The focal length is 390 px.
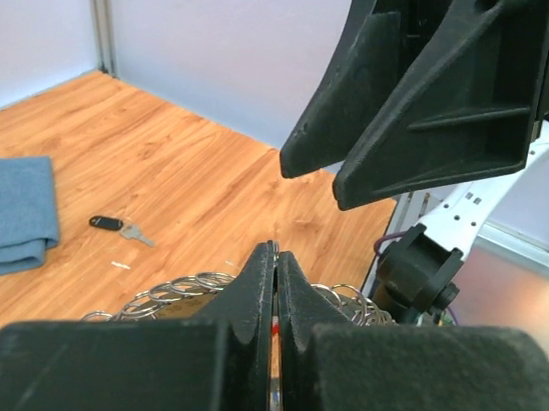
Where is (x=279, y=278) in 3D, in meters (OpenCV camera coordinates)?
(0.001, 0.021, 0.110)

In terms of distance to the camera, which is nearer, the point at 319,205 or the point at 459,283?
the point at 459,283

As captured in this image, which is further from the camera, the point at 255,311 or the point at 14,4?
the point at 14,4

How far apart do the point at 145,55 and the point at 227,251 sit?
0.543 metres

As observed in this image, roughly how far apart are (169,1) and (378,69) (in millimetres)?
725

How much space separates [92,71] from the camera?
0.871 metres

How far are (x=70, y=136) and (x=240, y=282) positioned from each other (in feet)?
2.287

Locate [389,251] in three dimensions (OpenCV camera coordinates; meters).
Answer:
(0.127, 0.051, 0.433)

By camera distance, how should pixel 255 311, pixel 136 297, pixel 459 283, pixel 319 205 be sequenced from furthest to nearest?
pixel 319 205, pixel 459 283, pixel 136 297, pixel 255 311

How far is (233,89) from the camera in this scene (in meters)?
0.813

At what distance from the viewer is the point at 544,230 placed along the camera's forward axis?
0.676 meters

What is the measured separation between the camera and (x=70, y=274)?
492 mm

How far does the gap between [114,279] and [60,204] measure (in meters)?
0.164

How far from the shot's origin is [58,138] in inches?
26.75

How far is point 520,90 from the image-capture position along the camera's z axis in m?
0.141

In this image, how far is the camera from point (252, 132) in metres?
0.851

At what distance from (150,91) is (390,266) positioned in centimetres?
72.4

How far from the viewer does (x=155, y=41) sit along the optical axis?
2.725 ft

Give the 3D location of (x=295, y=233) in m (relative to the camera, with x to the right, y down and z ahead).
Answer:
(0.032, 0.044, 0.612)

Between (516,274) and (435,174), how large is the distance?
1.988ft

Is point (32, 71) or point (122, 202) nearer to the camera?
point (122, 202)

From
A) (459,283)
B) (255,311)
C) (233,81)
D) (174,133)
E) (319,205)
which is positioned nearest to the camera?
(255,311)

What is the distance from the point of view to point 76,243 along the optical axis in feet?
1.734
